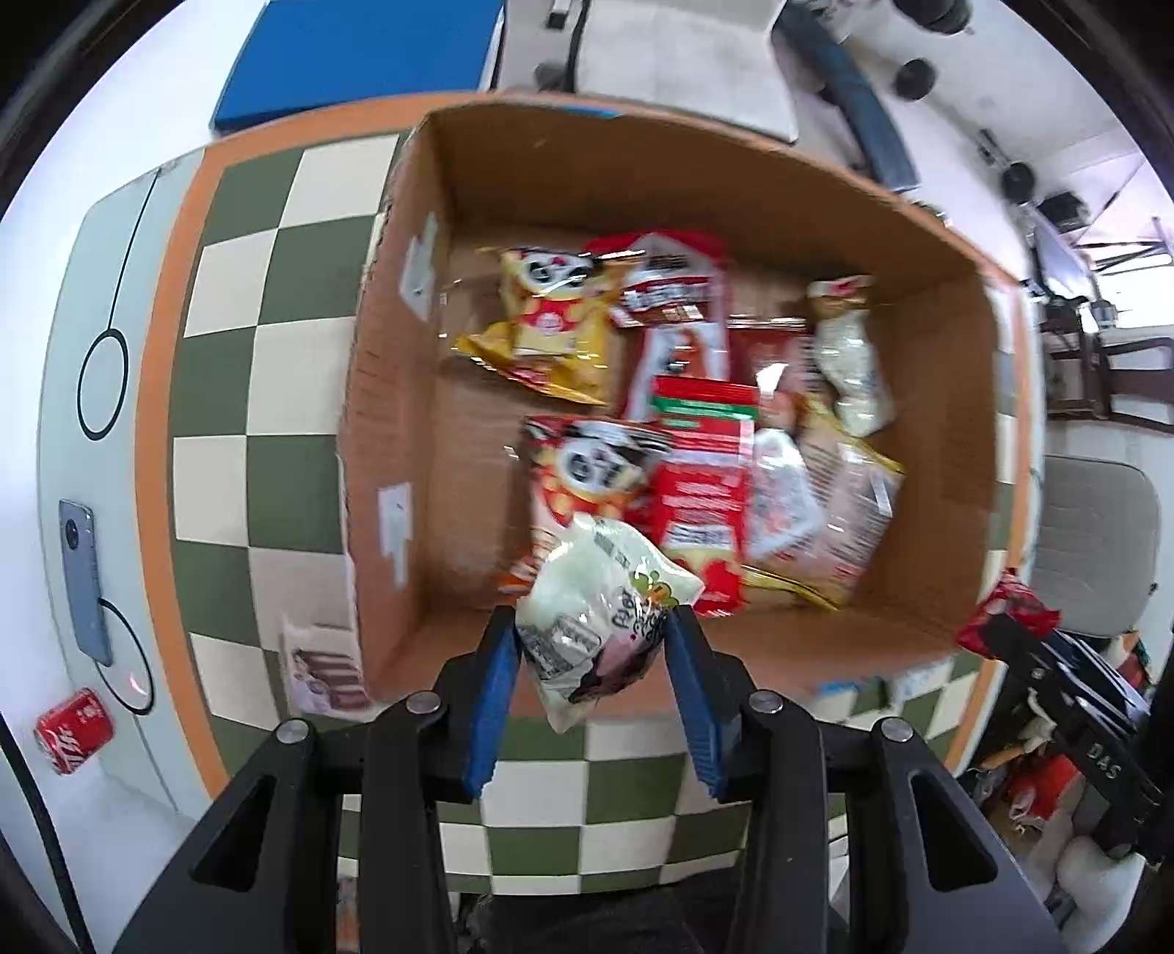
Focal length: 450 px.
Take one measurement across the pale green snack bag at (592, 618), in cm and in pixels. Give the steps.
True size ≈ 5.4 cm
Opposite edges: (540, 695), (648, 539)
Size in pixels = sqrt((648 - 540)^2 + (695 - 539)^2) = 190 px
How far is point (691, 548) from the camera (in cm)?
23.1
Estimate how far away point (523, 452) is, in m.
0.243
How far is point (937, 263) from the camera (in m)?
0.186
